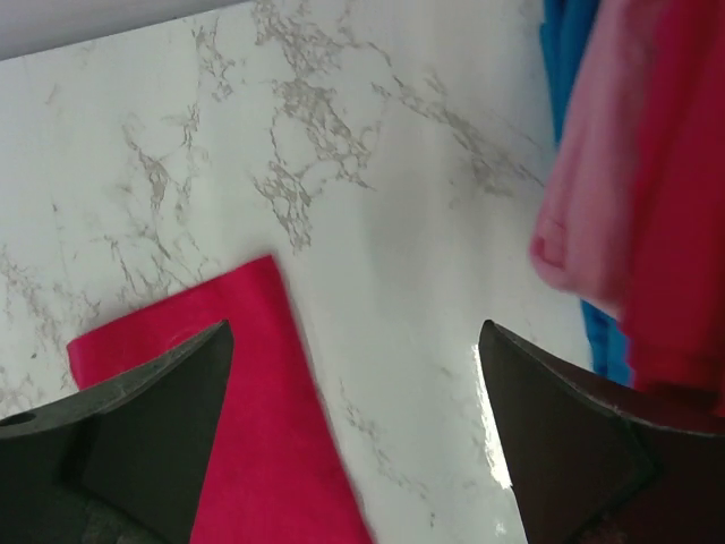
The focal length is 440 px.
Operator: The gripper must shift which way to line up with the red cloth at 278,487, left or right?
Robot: left
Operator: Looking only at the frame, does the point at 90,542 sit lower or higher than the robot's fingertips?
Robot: lower
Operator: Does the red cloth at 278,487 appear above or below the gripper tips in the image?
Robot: below
